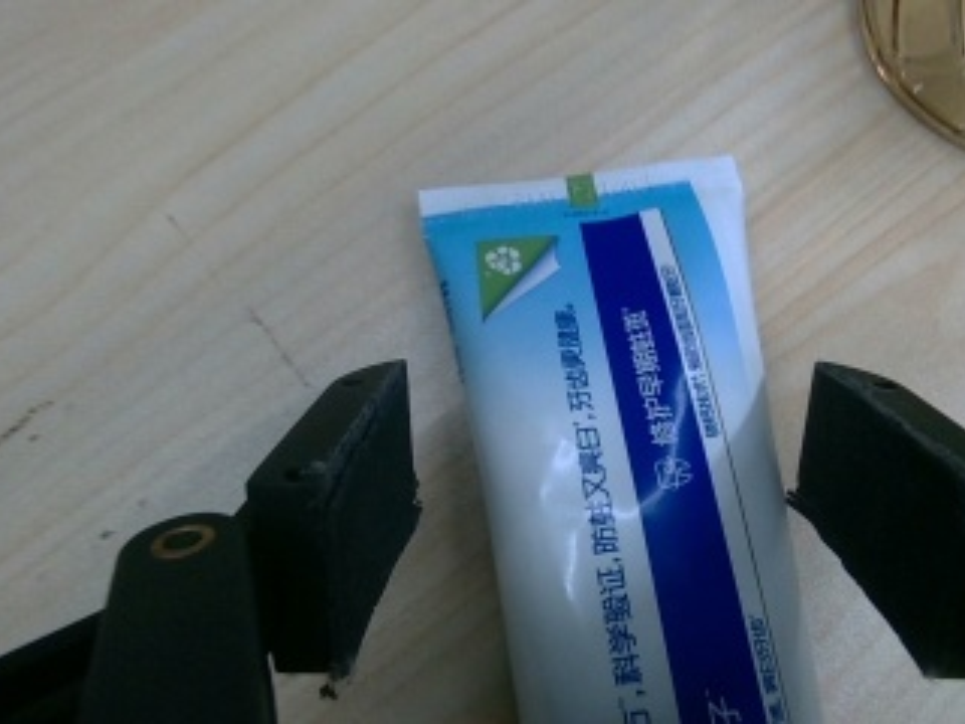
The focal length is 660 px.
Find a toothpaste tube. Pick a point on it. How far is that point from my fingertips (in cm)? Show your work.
Where the fingertips would meet: pixel (607, 405), depth ≈ 11.4 cm
Toothpaste tube: pixel (622, 454), depth ≈ 9.5 cm
Ahead = object depth - fingertip depth = 9.5 - 11.4 = -1.9 cm
Right of the fingertips ≈ 0.1 cm
Down from the fingertips ≈ 0.6 cm
Straight-line distance = √(ahead² + right² + down²) = √((-1.9)² + 0.1² + 0.6²) = 2.0 cm
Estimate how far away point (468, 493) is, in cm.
11.5
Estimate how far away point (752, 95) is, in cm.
13.6
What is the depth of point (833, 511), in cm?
8.8
